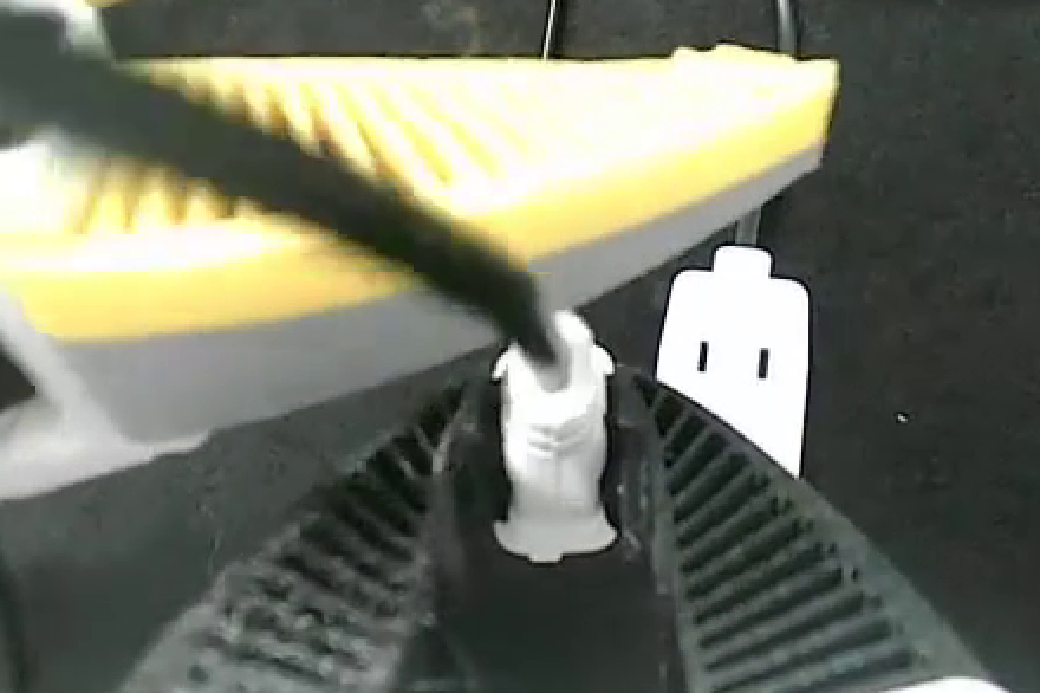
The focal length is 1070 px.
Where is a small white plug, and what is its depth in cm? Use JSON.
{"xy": [551, 455], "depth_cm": 12.2}
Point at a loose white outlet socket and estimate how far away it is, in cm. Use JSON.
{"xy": [733, 351], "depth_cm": 21.7}
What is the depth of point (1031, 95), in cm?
24.6
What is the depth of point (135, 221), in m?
0.076
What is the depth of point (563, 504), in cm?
12.7
